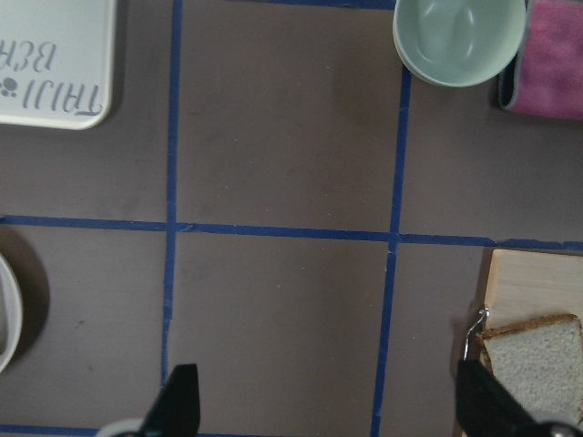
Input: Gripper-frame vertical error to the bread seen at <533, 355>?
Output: Down 11.7 cm
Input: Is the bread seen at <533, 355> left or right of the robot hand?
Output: Right
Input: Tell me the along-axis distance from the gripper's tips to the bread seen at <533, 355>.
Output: 27.3 cm
